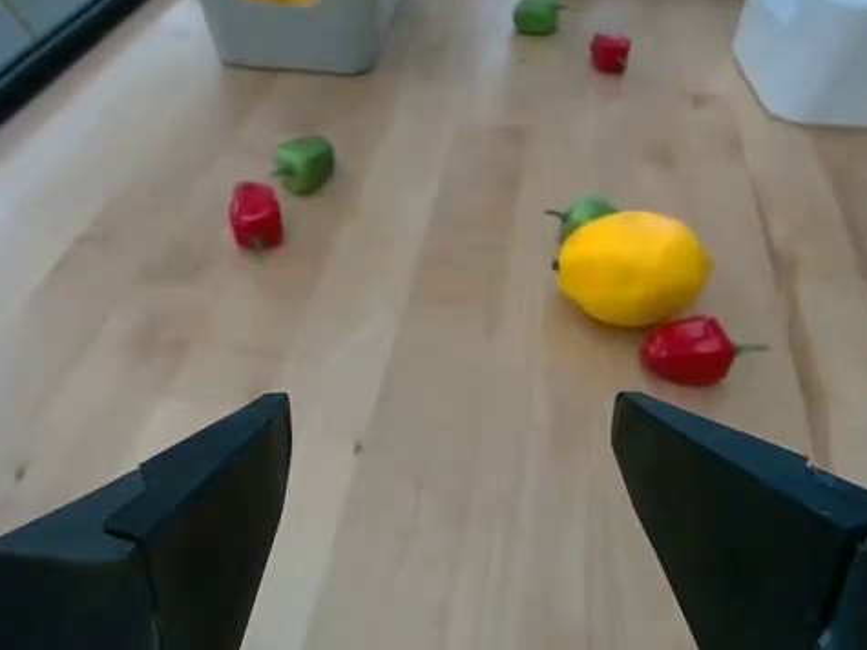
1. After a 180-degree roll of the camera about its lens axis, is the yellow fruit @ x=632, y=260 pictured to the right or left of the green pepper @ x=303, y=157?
left
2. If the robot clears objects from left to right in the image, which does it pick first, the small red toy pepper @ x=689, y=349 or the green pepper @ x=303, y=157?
the green pepper
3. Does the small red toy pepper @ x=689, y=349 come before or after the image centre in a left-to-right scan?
after
